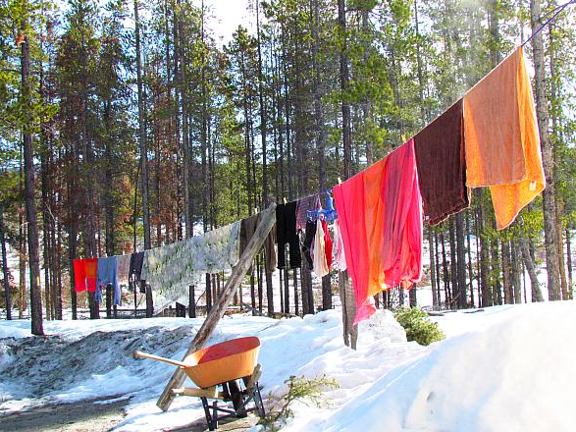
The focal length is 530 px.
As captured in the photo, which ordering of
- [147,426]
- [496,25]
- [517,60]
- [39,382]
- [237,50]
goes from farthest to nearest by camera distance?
[237,50] > [496,25] > [39,382] > [147,426] > [517,60]

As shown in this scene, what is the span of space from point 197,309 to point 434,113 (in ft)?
51.5

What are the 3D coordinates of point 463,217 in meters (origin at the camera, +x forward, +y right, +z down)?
(22.72, 7.56, 0.06)

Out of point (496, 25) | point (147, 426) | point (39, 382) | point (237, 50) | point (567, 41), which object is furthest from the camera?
point (237, 50)

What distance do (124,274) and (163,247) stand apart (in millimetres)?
2388

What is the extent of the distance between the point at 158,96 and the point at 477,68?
47.7ft

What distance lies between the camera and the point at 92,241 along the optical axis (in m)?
20.7

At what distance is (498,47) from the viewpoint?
1490cm

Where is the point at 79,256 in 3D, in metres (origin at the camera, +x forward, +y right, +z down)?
(26.47, -10.31, 2.02)

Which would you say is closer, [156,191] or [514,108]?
[514,108]

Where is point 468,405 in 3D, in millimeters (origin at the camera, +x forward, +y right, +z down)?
(3487, 1192, 1254)

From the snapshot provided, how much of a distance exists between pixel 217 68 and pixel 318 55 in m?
11.0

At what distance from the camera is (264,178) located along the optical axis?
903 inches

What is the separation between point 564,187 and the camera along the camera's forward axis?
1747cm

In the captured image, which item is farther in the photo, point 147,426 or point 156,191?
point 156,191

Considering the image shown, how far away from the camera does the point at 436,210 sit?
4482mm

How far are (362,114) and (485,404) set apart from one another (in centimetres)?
1559

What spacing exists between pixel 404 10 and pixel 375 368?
999 centimetres

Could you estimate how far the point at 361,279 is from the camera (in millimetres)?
5786

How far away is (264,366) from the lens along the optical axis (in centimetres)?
892

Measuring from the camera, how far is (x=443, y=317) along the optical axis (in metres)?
11.5

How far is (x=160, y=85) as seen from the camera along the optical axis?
25.0 meters
